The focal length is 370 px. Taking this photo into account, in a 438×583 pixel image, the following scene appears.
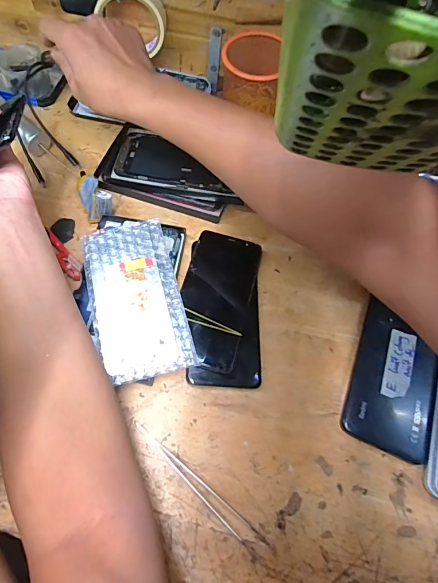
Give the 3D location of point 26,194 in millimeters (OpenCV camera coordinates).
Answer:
(-176, -89, 312)

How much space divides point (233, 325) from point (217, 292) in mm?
39

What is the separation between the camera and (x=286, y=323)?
0.407 metres

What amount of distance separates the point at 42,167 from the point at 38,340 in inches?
11.08

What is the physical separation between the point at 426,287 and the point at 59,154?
17.32 inches

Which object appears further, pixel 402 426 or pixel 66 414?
pixel 402 426

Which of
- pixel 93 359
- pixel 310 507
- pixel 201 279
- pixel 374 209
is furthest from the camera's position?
pixel 201 279

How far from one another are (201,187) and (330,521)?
0.350 meters

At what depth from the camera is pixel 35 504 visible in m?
0.248

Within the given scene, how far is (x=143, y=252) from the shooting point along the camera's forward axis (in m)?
0.395

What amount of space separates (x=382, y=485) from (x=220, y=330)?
7.37 inches

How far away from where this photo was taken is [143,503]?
0.286 m

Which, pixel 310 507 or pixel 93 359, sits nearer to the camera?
pixel 93 359

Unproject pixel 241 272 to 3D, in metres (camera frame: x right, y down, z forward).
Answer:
(0.022, -0.023, 0.408)

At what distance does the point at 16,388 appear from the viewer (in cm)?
26.7

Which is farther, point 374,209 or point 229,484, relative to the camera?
point 229,484

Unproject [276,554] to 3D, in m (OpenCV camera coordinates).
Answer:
(0.043, 0.207, 0.326)

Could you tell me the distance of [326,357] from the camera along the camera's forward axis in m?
0.398

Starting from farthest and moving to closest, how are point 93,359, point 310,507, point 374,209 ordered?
point 310,507, point 93,359, point 374,209

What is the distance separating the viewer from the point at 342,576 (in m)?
0.325

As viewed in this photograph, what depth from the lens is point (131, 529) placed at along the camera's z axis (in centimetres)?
26.3

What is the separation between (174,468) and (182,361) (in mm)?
90

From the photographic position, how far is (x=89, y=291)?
372mm
